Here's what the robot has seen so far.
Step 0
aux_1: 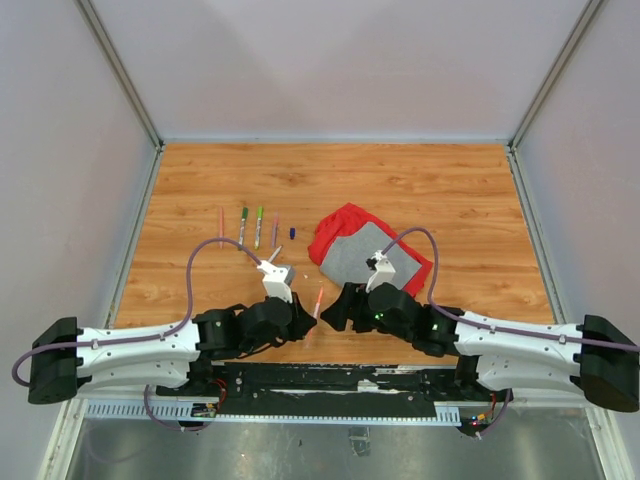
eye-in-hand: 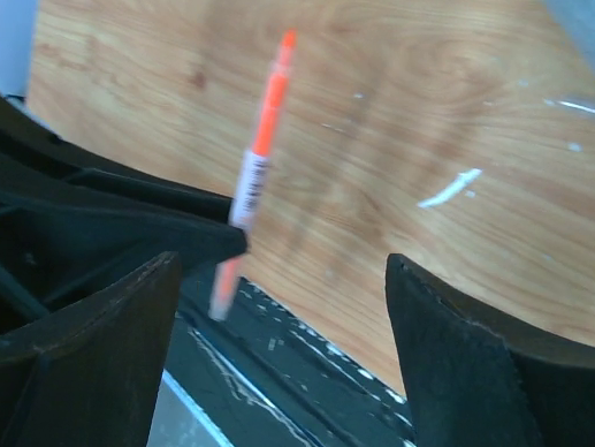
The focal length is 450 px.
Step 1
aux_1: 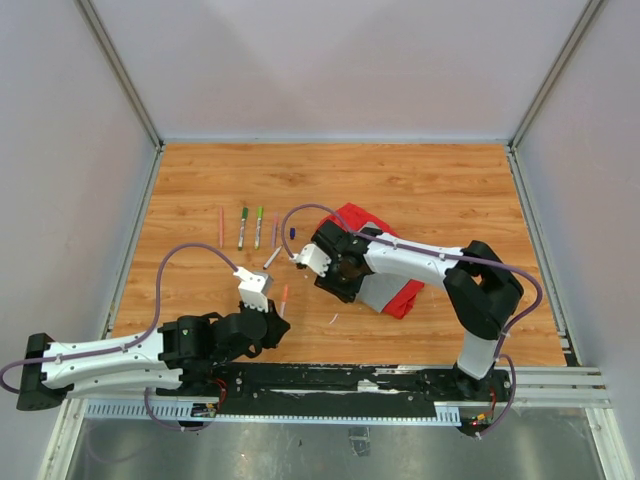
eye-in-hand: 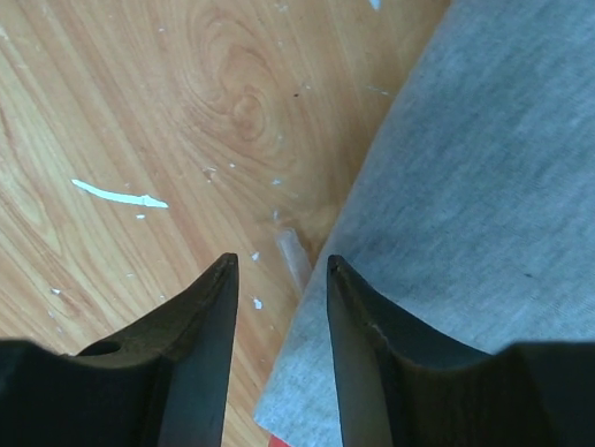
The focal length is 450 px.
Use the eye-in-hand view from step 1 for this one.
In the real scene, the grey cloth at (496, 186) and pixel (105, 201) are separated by 13 cm, point to point.
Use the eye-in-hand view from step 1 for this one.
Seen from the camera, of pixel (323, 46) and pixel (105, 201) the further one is pixel (105, 201).
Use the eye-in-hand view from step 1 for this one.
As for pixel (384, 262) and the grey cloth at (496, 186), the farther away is pixel (384, 262).
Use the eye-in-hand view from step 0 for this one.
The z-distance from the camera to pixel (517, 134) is 20 cm.
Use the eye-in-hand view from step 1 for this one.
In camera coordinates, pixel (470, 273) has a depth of 13 cm.
